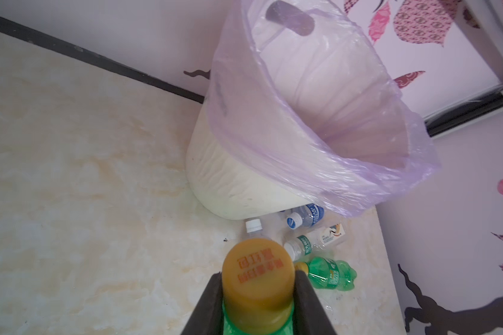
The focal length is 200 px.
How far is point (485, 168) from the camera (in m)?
0.548
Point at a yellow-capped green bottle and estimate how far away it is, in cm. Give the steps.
Location: (256, 267)
Edge pixels: (223, 298), (292, 298)
Apparent size = 292 - 223 = 69 px
Actual size ≈ 2.7 cm
Depth = focal length × actual size / apparent size = 200 × 2.7 / 69 = 7.8 cm
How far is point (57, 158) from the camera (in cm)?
31.0
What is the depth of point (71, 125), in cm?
33.3
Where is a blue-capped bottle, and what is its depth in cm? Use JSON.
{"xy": [304, 216], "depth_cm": 46.2}
